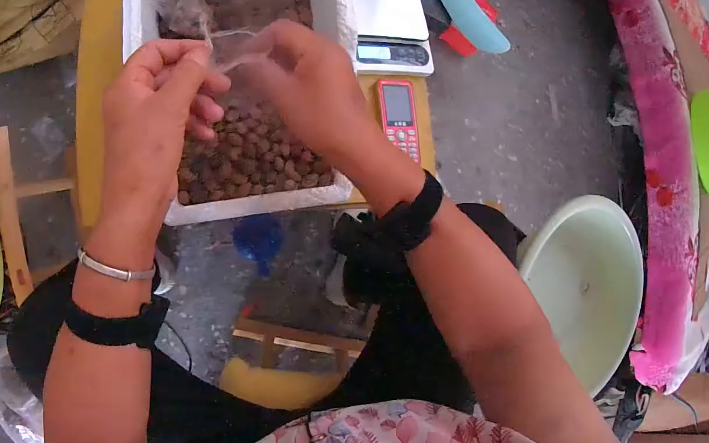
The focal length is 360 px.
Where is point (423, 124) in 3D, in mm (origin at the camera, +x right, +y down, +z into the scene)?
(106, -143, 510)

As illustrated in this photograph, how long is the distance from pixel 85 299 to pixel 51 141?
2.190ft

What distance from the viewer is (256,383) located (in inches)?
17.43

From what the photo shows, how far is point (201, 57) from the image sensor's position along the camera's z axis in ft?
0.73

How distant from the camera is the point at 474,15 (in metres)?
0.70

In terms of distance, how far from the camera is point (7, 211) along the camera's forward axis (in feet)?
1.04

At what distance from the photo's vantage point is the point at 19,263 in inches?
12.93

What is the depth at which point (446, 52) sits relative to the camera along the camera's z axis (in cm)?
87.8

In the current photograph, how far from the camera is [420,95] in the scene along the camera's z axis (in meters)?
0.51

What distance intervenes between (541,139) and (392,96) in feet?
2.53

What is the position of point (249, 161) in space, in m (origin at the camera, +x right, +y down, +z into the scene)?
(-0.121, -0.072, 0.402)

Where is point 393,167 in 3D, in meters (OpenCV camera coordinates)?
(0.029, -0.040, 0.264)

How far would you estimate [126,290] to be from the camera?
208 mm

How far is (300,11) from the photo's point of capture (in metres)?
0.37
